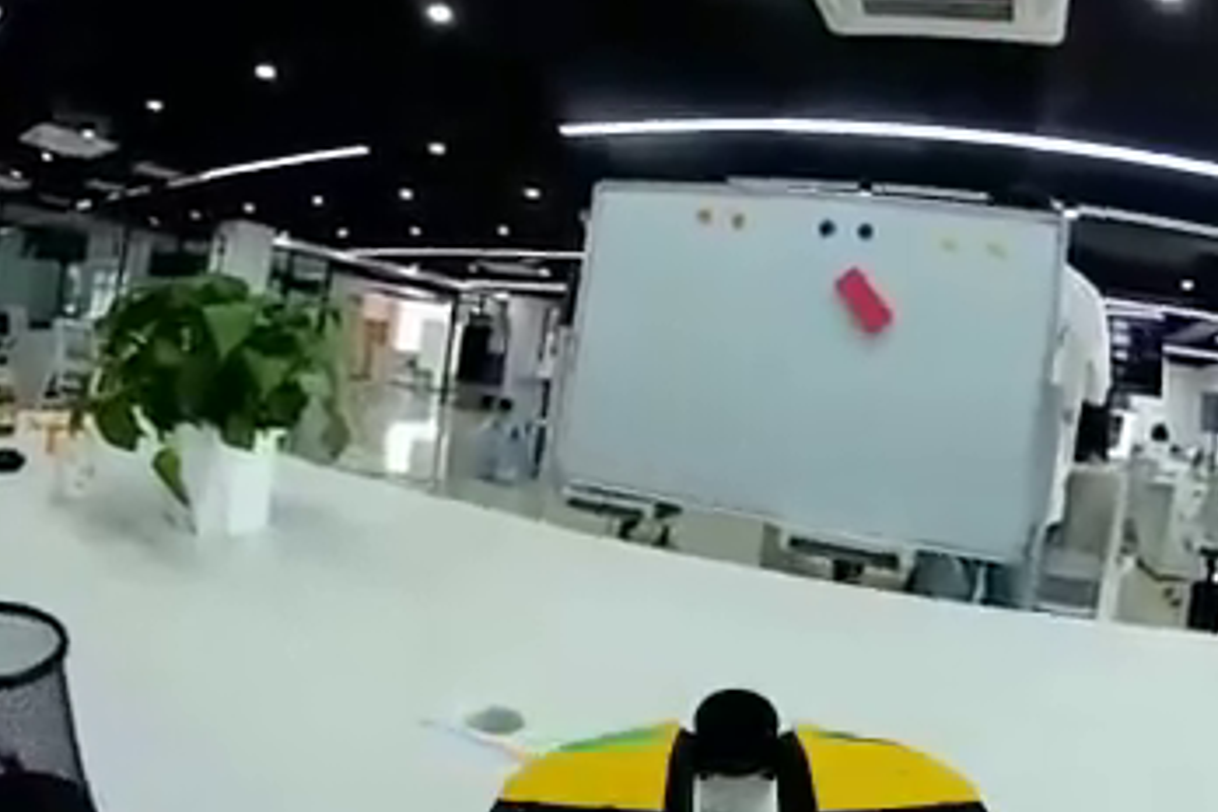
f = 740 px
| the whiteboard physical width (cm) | 60.6 |
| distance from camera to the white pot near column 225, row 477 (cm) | 71.3 |
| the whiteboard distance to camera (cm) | 133.3 |
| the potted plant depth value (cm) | 64.7 |
